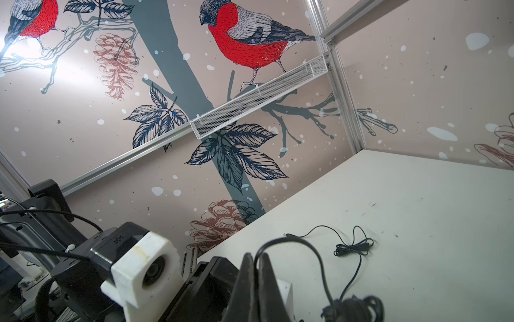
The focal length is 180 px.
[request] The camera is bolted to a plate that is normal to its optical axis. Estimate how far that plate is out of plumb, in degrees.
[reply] 15°
